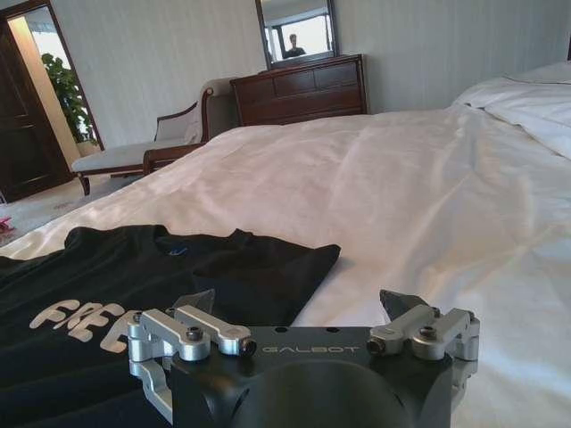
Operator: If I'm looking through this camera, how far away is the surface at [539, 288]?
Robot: I'd estimate 30.5 cm.
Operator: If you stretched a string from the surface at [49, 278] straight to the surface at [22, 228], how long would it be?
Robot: The distance is about 318.1 cm.
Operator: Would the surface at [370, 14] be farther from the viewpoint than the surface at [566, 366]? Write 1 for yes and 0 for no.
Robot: 1
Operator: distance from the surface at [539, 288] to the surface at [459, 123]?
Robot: Just about 79.5 cm.
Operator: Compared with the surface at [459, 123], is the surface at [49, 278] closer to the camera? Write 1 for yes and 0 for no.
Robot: 1
